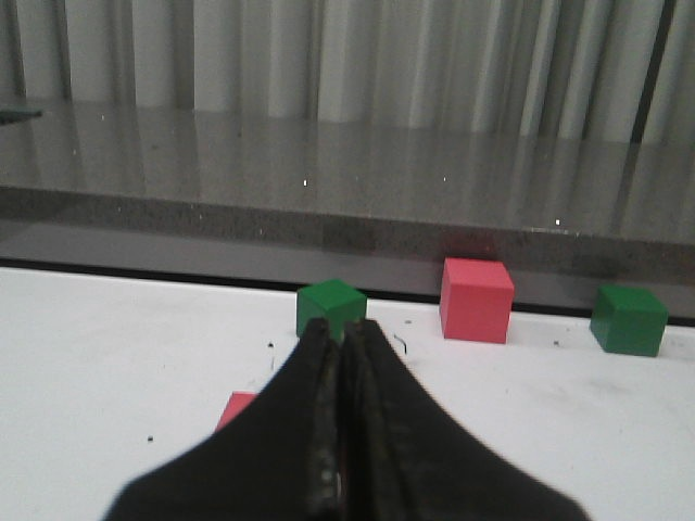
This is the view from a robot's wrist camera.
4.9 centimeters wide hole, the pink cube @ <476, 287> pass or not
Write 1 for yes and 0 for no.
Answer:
0
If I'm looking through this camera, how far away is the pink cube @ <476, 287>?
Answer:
It's about 50.4 centimeters away.
